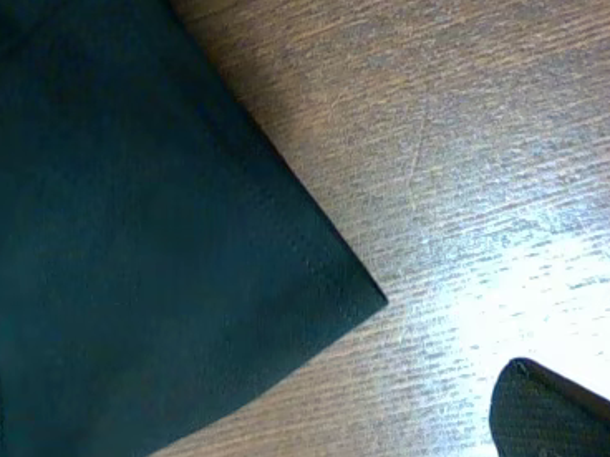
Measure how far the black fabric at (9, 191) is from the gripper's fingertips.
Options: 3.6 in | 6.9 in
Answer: 3.6 in
